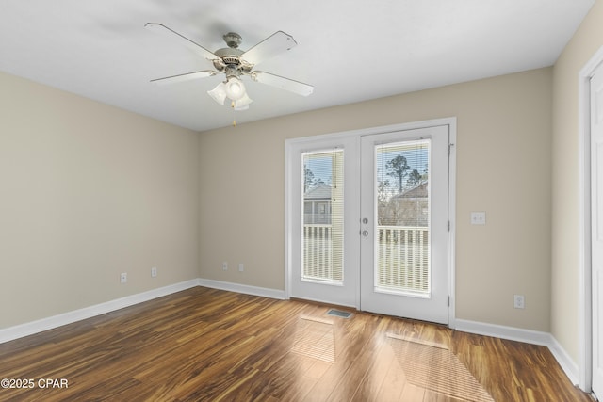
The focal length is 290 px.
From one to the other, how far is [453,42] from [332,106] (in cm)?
166

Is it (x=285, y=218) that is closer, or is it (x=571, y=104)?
(x=571, y=104)

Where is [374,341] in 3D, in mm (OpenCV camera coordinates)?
(681, 1308, 2748)

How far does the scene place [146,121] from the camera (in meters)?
4.05

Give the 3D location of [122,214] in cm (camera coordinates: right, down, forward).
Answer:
(-229, 17, 376)

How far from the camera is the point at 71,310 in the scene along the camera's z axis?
321 centimetres

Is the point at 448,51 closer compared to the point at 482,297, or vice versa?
the point at 448,51

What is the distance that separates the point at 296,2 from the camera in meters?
1.82

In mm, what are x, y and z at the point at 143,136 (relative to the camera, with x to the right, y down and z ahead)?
(-2149, -873, 4016)

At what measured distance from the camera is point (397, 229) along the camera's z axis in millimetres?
3330

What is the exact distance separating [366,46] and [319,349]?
256cm

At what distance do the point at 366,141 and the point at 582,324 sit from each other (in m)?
2.45

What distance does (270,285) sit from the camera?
4137 mm

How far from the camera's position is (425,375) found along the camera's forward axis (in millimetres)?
2186

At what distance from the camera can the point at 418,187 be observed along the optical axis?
3229 millimetres

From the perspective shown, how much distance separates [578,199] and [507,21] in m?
1.33

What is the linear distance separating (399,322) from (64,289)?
11.9ft

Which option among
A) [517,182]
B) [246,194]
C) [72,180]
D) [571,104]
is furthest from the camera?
[246,194]

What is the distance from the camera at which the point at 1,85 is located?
2729 mm

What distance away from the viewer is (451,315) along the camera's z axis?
3.02 m

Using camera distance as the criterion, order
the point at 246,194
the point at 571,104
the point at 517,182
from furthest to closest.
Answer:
1. the point at 246,194
2. the point at 517,182
3. the point at 571,104

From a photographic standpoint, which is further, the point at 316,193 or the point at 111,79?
the point at 316,193

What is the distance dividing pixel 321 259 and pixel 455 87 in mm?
2470
